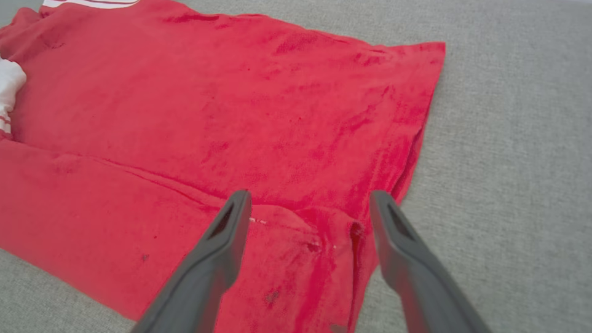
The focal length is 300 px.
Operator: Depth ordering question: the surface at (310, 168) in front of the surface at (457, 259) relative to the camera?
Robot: No.
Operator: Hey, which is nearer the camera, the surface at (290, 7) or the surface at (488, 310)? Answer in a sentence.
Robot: Comparing the surface at (290, 7) and the surface at (488, 310), the smaller distance from the camera belongs to the surface at (488, 310).
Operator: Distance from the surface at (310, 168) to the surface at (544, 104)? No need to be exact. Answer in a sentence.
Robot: A straight line from the surface at (544, 104) to the surface at (310, 168) would be 6 inches long.
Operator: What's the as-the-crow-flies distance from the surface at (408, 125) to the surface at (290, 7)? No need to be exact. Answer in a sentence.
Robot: The distance from the surface at (408, 125) to the surface at (290, 7) is 7 inches.
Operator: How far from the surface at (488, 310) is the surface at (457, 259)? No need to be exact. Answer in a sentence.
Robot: The estimated distance from the surface at (488, 310) to the surface at (457, 259) is 1 inch.
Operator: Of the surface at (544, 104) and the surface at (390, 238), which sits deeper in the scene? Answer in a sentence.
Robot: Depth comparison of the surface at (544, 104) and the surface at (390, 238): the farther is the surface at (544, 104).
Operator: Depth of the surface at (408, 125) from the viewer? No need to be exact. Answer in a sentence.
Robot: In this image, the depth of the surface at (408, 125) is roughly 7 inches.
